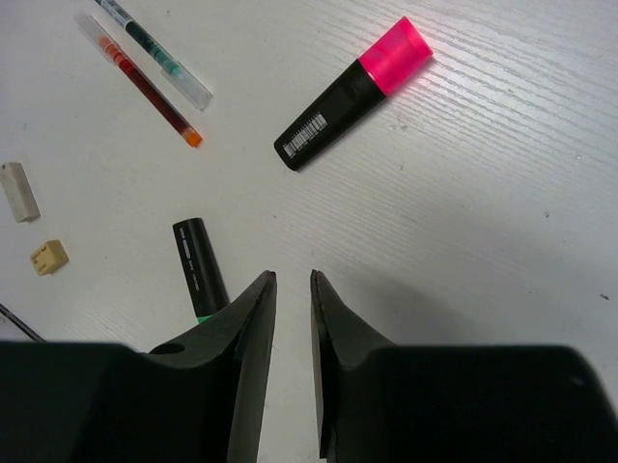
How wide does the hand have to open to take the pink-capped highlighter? Approximately 2.6 cm.
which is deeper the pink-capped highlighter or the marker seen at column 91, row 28 The marker.
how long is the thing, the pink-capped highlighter Approximately 10.4 cm.
